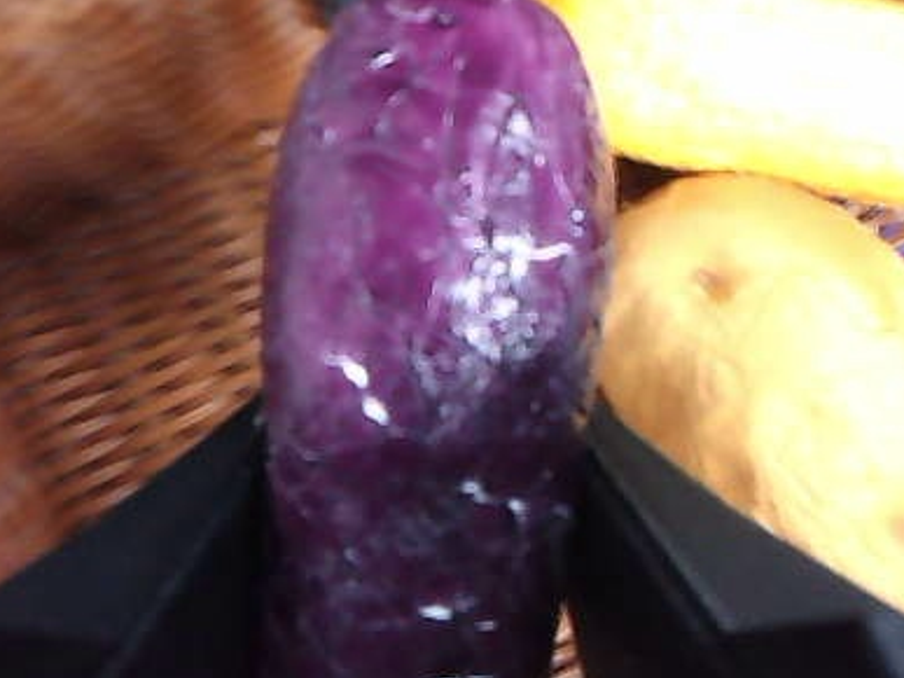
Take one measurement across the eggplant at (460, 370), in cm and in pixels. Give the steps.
Actual size ≈ 3.0 cm
Endpoints: (264, 369), (588, 372)
Size in pixels = √((588 - 264)² + (372 - 369)²) = 324 px
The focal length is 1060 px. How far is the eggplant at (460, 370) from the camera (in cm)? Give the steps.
Depth = focal length · actual size / size in pixels = 1060 · 3.0 / 324 = 9.8 cm
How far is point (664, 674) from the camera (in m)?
0.089
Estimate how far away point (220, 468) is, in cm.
10.5
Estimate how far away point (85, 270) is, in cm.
23.1
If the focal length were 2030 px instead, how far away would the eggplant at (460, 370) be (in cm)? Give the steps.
Depth = focal length · actual size / size in pixels = 2030 · 3.0 / 324 = 18.8 cm
